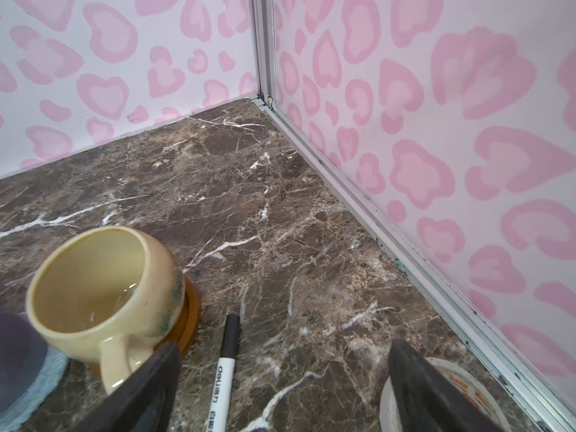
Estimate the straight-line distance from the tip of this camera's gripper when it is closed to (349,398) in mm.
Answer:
171

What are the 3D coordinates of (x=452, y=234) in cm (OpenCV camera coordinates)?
(20.1, 2.1, 30.3)

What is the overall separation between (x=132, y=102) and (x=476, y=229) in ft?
1.839

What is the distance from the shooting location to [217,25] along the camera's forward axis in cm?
43.1

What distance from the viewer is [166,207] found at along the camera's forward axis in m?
0.341

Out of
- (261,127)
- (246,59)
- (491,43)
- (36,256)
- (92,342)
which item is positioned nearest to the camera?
(92,342)

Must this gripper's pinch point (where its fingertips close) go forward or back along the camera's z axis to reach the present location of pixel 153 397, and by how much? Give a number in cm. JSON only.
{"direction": "back", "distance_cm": 1.9}

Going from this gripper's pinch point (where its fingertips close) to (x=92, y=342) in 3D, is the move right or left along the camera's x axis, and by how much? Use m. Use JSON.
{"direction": "left", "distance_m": 0.133}

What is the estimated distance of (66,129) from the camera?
1.342ft

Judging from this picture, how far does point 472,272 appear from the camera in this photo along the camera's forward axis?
29.8 centimetres

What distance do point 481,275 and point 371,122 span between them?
0.740ft

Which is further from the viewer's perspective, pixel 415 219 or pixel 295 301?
pixel 415 219

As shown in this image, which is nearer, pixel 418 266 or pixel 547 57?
pixel 547 57

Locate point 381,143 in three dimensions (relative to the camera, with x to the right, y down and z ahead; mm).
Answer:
(131, -96, 347)

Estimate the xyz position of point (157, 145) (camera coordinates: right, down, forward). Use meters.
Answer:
(-0.228, -0.113, 0.415)

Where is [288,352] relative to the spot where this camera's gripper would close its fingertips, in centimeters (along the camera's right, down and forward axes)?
(0.2, 7.5, 14.4)

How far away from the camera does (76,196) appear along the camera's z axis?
13.89 inches

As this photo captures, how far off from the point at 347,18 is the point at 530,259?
32.7 cm

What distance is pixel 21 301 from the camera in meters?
0.267

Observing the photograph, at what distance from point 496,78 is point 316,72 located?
26.2cm

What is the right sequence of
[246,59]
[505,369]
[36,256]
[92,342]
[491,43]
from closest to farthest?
[92,342] < [491,43] < [505,369] < [36,256] < [246,59]

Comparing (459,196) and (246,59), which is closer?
(459,196)

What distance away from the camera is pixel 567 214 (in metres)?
0.207

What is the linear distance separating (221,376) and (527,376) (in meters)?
0.316

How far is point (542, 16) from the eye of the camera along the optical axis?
0.178m

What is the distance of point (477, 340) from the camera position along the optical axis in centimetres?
25.6
